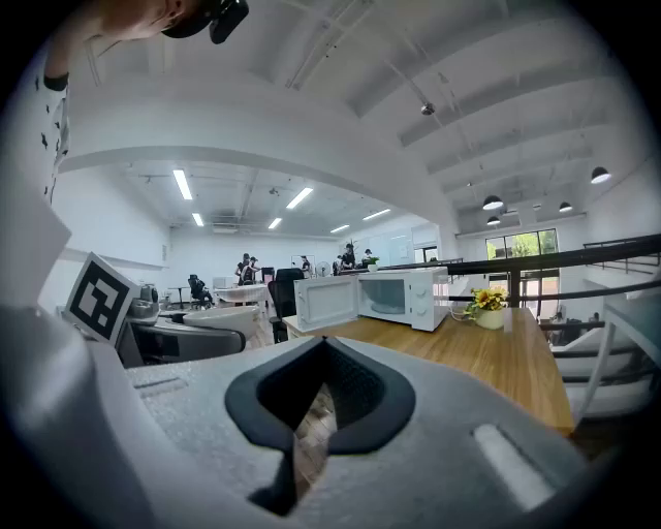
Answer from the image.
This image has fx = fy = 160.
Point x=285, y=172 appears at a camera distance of 1.58 metres.
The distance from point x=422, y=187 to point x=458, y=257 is 3.51 metres.
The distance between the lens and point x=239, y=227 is 5.27 metres.
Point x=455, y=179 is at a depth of 3.64 metres.
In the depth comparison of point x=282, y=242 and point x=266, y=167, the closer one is point x=266, y=167.
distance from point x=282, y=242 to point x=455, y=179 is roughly 6.19 metres
